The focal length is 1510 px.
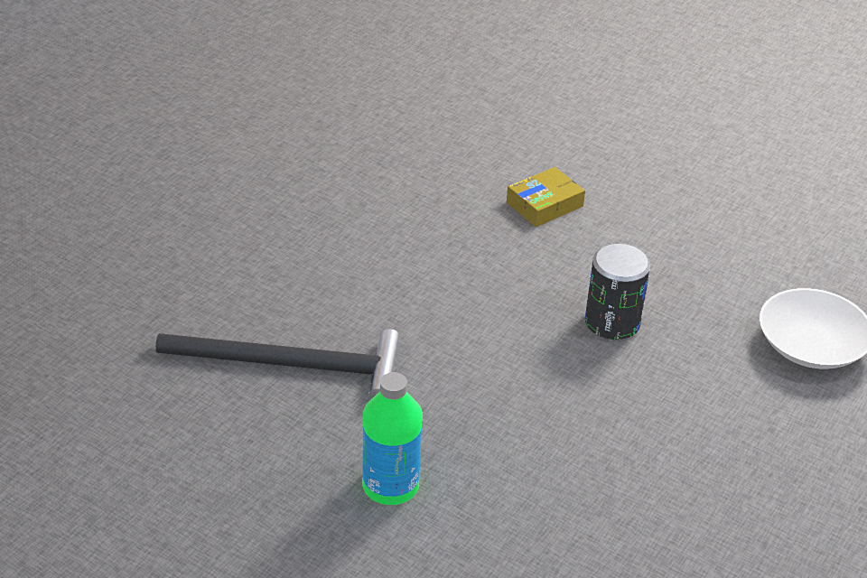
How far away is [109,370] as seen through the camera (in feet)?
6.237

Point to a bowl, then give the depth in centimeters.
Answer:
(815, 328), 200.5 centimeters

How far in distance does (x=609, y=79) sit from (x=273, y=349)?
84.3 centimetres

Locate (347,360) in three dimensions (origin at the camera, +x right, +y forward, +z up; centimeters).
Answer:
(-10.9, 189.7, -9.0)

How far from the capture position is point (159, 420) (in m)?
1.839

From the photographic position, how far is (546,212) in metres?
2.148

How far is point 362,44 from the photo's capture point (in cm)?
250.5

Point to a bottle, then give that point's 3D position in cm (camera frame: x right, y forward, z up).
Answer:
(392, 442), at (-4.6, 168.2, -17.2)

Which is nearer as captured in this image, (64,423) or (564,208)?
(64,423)

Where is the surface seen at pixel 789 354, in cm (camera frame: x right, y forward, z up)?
(45.3, 191.6, -8.3)

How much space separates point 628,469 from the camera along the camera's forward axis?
5.929ft

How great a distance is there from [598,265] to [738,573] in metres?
0.439

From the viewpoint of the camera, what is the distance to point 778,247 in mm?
2138

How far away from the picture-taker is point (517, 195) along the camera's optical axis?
7.088ft

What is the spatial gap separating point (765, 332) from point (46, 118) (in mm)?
1131

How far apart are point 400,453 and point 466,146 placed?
28.67 inches

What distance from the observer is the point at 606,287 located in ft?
6.304

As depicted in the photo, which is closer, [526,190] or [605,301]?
[605,301]
